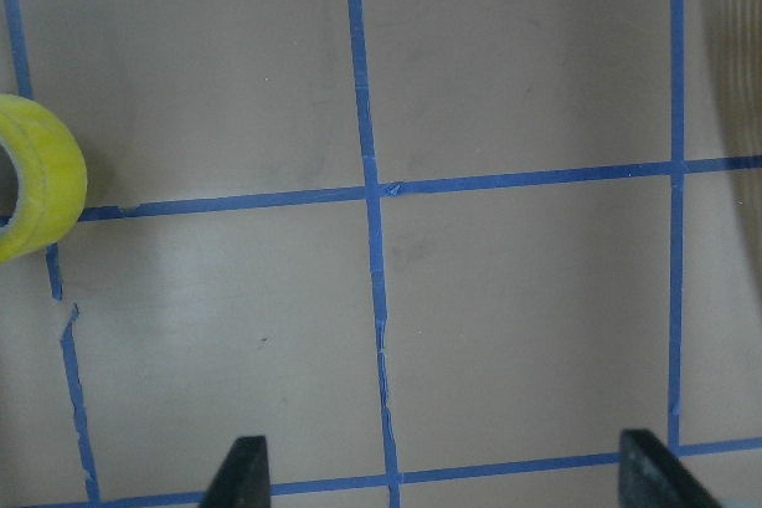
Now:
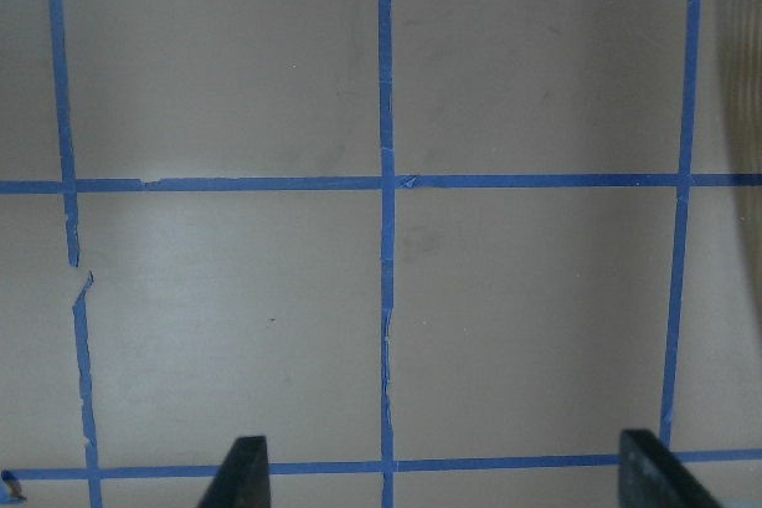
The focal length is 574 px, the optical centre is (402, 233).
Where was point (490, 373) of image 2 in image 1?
[491, 378]
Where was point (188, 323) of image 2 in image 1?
[178, 349]
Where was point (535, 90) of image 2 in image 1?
[517, 85]
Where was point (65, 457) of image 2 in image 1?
[65, 492]
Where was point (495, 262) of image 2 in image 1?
[488, 265]
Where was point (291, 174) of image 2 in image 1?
[271, 190]
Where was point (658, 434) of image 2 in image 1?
[664, 428]
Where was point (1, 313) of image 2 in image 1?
out of view
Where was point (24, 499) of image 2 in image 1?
out of view
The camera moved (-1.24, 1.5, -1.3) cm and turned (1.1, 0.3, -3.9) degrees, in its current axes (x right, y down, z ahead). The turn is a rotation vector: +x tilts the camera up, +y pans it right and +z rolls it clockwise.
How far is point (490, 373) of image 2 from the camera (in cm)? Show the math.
Match in image 1: (491, 378)
Lens distortion: small
With the camera's turn undone = (491, 378) rotated by (-1.1, -0.3, 3.9) degrees = (478, 395)
Parallax in y = 395 − 373 = 22 px
Pixels from centre = 395 − 233 = 162 px
Depth = (focal length × move down − pixels from centre × move ahead) / parallax = (574 × 1.5 − 162 × (-1.3)) / 22 = (861 − (-210.6)) / 22 = 1071.6 / 22 = 48.7 cm
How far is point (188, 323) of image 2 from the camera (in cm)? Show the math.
Match in image 1: (178, 349)
Lens distortion: small
With the camera's turn undone = (178, 349) rotated by (-1.1, -0.3, 3.9) degrees = (166, 345)
Parallax in x = 166 − 188 = -22 px
Pixels from centre = 166 − 402 = -236 px
Depth = (focal length × move right − pixels from centre × move ahead) / parallax = (574 × (-1.24) − (-236) × (-1.3)) / (-22) = (-711.76 − 306.8) / (-22) = -1018.56 / (-22) = 46.3 cm
